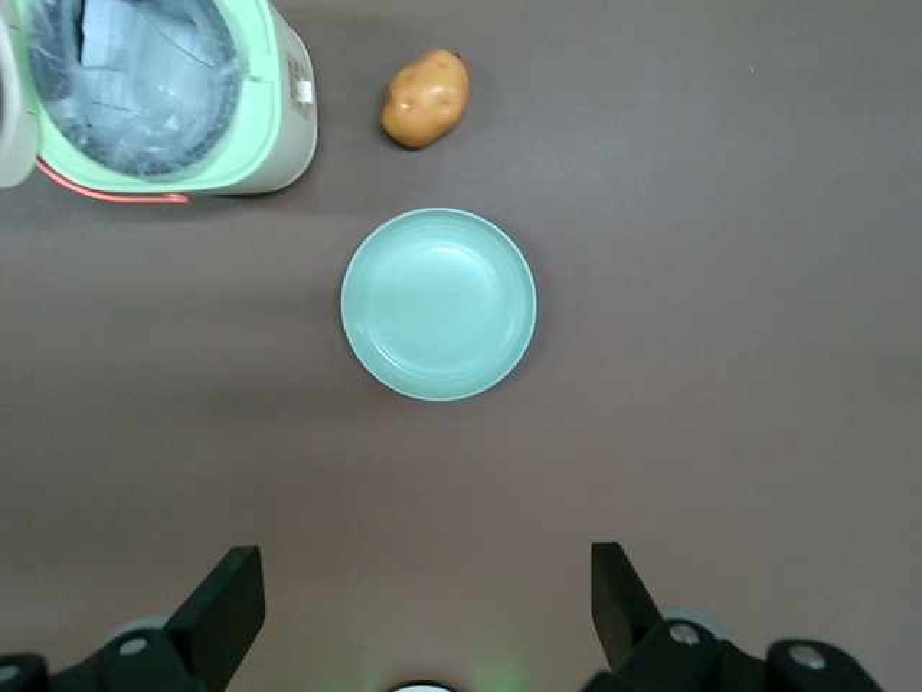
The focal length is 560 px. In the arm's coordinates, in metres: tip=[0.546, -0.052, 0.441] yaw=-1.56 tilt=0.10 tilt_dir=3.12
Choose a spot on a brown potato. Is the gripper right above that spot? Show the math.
Brown potato: at (427, 94)
Spot straight below the gripper: (461, 302)
Offset right in the image ≈ -0.025 m
Offset up in the image ≈ 0.194 m
Image right, in the arm's axes = (cos(yaw), sin(yaw)) = (cos(-1.56), sin(-1.56)) = (0.011, -1.000)
Image up, in the arm's axes = (-sin(yaw), cos(yaw)) = (1.000, 0.011)
Move = offset right × image right + offset up × image up = -0.025 × (0.011, -1.000) + 0.194 × (1.000, 0.011) = (0.194, 0.027) m
Target = tip + move = (0.546, -0.052) + (0.194, 0.027) = (0.740, -0.025) m
Length of the move = √(0.194² + 0.027²) = 0.196 m
Lined up (within 0.02 m)? 0.196 ≥ 0.02, so no
